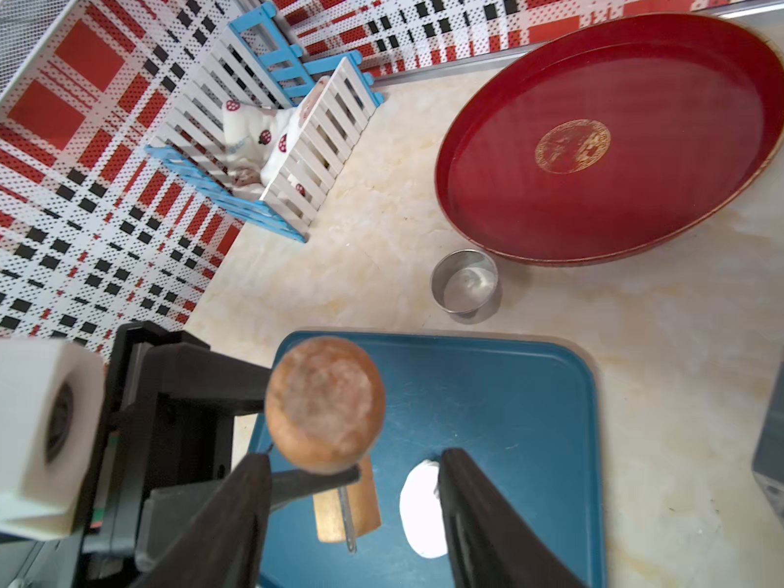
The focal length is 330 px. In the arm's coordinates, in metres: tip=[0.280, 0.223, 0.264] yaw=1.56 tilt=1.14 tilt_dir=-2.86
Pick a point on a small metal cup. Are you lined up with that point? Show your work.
Small metal cup: at (465, 280)
Going straight down, the gripper lands at: (352, 476)
Offset right in the picture ≈ 0.003 m
Offset up in the picture ≈ 0.213 m
Picture right, in the arm's axes = (cos(yaw), sin(yaw)) = (cos(1.56), sin(1.56)) = (0.011, 1.000)
Picture up, in the arm's axes = (-sin(yaw), cos(yaw)) = (-1.000, 0.011)
Move = offset right * picture right + offset up * picture up = 0.003 * (0.011, 1.000) + 0.213 * (-1.000, 0.011) = (-0.213, 0.005) m
Goal = tip + move = (0.280, 0.223) + (-0.213, 0.005) = (0.067, 0.228) m
Length of the move = sqrt((-0.213)^2 + 0.005^2) = 0.213 m
Lined up (within 0.02 m)? 0.213 >= 0.02, so no
